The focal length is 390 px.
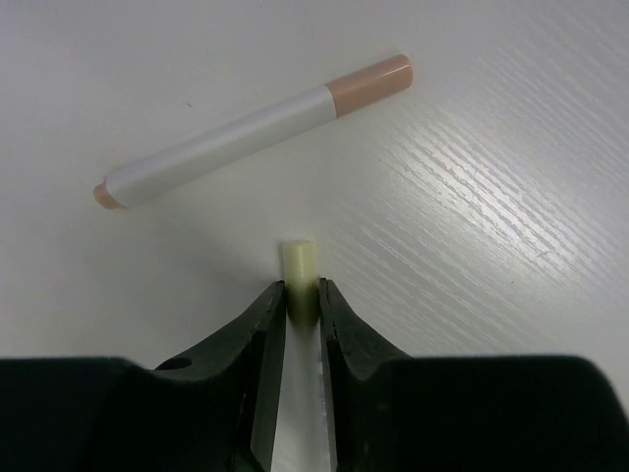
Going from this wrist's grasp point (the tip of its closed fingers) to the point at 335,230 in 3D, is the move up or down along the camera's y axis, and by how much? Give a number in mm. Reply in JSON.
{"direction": "up", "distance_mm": 22}

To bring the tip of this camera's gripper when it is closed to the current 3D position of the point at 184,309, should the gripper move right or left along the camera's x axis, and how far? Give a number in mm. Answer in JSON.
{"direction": "left", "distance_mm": 46}

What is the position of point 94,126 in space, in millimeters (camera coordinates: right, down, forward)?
(-82, -42, 143)

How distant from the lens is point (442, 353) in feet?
0.506

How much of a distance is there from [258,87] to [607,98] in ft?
0.428

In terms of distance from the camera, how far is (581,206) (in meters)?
0.149

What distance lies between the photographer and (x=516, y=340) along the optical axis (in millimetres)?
154

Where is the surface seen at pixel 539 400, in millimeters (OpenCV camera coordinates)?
(18, 13, 31)

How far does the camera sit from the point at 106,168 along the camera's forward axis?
0.474ft

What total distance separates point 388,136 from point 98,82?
10.9cm

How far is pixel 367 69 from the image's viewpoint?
13.8 centimetres

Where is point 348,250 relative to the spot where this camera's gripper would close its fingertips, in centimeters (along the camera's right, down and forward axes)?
(1.7, -1.5, 0.0)

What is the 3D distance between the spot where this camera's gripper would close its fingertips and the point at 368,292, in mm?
25

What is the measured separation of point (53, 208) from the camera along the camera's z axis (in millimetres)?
146

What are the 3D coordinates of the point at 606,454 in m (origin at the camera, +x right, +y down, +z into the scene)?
(0.022, 0.016, 0.029)

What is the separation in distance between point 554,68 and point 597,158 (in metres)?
0.038

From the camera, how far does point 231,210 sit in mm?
147

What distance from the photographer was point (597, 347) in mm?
155

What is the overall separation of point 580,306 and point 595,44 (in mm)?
99

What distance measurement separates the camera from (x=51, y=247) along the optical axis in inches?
5.83

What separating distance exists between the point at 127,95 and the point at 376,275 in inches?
4.53

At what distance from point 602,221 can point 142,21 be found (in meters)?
0.189
